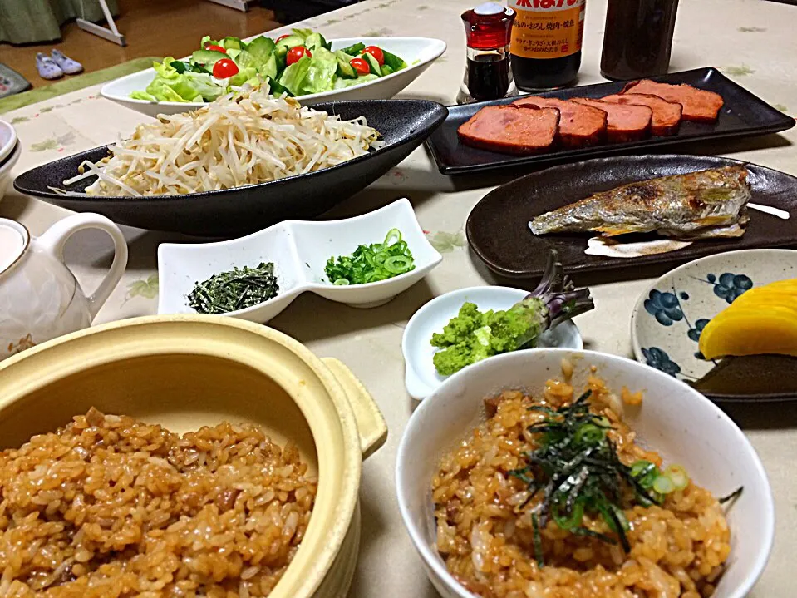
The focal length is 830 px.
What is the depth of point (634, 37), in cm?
76.4
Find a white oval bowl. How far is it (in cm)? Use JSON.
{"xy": [364, 91], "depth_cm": 71.8}
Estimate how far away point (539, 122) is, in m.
0.67
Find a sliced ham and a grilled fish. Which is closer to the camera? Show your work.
Sliced ham: pixel (511, 129), depth ≈ 66.8 cm
Grilled fish: pixel (660, 208), depth ≈ 56.3 cm
Depths: 56.3 < 66.8
Answer: grilled fish
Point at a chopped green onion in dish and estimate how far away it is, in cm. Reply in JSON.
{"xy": [371, 262], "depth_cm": 53.5}
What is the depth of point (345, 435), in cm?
35.9
